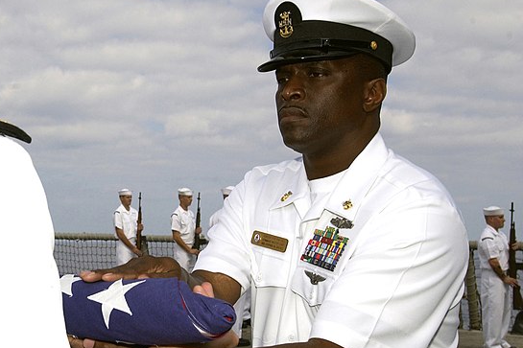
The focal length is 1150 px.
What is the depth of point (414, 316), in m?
2.192
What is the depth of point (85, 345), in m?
2.070
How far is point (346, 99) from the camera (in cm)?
241.9
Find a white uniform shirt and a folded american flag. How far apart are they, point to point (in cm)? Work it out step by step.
White uniform shirt: at (357, 285), depth ≈ 218.2 cm
Folded american flag: at (142, 312), depth ≈ 195.1 cm
Offset in the image plane ≈ 41.1 cm
Depth offset = 218.2 − 195.1 = 23.1 cm
Straight-line distance = √(offset in the image plane² + depth offset²) = √(41.1² + 23.1²) = 47.1 cm
